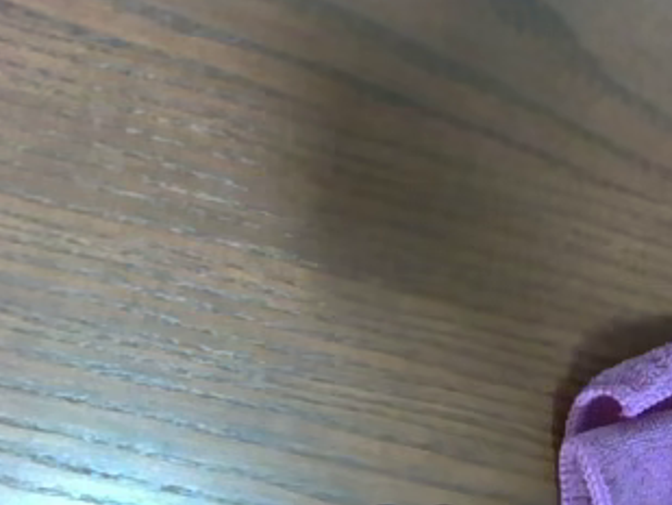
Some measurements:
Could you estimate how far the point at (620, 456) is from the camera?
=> It's 201 millimetres away.
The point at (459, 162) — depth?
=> Depth: 224 millimetres.
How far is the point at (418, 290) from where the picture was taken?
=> Approximately 220 millimetres.
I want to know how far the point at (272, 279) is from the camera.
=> The camera is 216 millimetres from the point at (272, 279).
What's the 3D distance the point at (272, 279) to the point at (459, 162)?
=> Looks like 69 millimetres.
